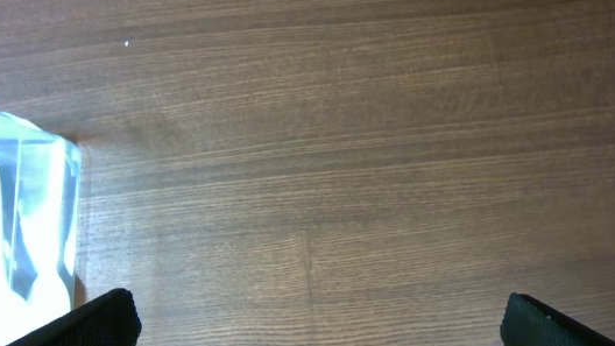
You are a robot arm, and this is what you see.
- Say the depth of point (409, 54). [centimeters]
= 30.9
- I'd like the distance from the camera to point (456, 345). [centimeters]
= 27.4
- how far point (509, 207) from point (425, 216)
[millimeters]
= 65
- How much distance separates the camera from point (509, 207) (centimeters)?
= 28.5
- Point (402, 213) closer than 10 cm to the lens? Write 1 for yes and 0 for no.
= 0
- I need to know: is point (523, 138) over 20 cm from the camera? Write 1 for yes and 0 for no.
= 1
